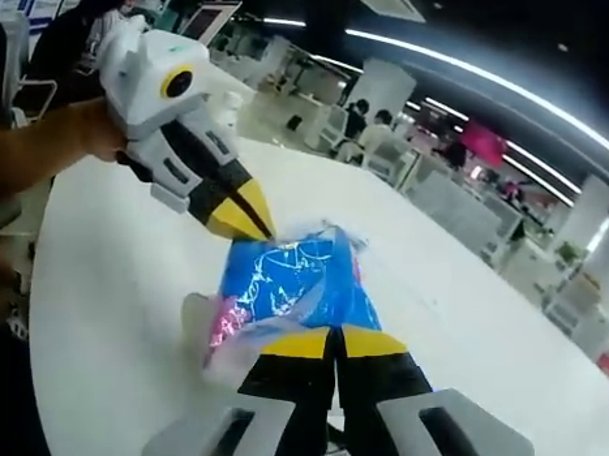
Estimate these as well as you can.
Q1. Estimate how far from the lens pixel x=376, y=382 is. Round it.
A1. 7cm

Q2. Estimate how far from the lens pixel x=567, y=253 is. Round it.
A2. 225cm

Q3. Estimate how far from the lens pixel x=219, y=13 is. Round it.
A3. 60cm

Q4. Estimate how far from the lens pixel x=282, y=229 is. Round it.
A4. 48cm

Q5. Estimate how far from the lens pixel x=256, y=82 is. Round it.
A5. 480cm

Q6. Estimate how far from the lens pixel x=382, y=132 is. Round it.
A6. 293cm

